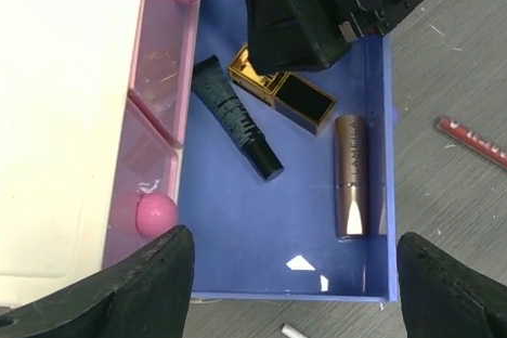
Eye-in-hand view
Give the along-axis distance from the fingertip plane to the black tube at 212,88. (Unit: cm) Return JSON.
Answer: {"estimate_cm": 17.1}
Estimate the camera's range to the rose-gold tube at 349,124. (Unit: cm) Return JSON.
Answer: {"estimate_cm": 30.8}
How far does the rose-gold tube at 349,124 sit to either side of the jaws, in cm? Return JSON. Positive means right.
Answer: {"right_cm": 3.5}
Give the lateral move that would center the gripper on the black tube at 212,88. (Unit: cm) Return JSON. Count right as positive.
Answer: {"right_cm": -5.6}
